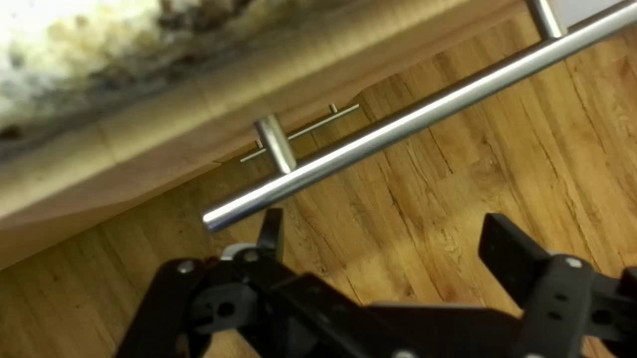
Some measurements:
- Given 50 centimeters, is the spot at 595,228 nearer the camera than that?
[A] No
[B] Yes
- A
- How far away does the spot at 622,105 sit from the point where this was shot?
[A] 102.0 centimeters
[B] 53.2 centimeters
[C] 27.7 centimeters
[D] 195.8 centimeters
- A
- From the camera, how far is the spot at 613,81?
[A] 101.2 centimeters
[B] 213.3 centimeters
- A
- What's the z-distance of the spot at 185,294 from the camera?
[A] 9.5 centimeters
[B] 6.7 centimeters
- A
